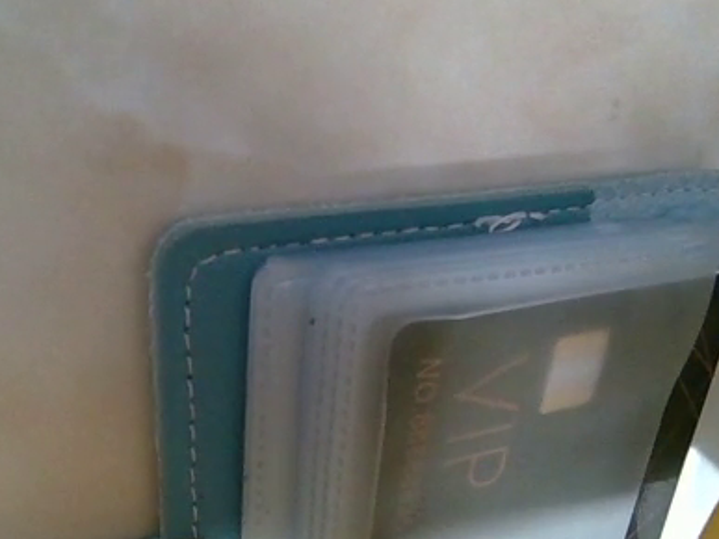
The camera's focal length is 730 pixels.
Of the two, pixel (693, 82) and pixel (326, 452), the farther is pixel (693, 82).
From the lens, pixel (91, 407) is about 0.078 m away.
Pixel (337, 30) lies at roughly 0.077 m from the camera.
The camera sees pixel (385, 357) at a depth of 0.079 m.
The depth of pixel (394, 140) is 0.085 m.
